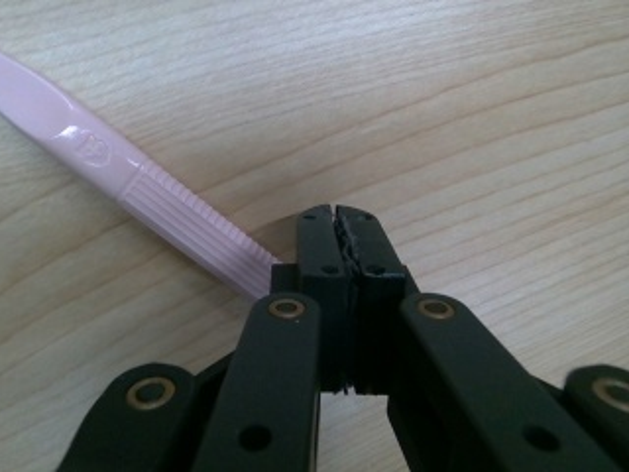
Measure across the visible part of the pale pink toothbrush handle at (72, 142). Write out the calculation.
Physical size ≈ 1.1 cm
Edges: (61, 158), (93, 116)
Size in pixels = √((93 − 61)² + (158 − 116)²) = 53 px
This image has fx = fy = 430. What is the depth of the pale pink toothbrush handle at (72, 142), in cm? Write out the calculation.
Distance from the camera = focal length × physical size ÷ size in pixels = 430 × 1.1 ÷ 53 = 8.9 cm
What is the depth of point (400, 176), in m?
0.115
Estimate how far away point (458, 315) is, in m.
0.072
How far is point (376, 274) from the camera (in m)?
0.077
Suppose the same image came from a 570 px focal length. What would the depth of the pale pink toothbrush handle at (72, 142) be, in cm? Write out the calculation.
Distance from the camera = focal length × physical size ÷ size in pixels = 570 × 1.1 ÷ 53 = 11.8 cm
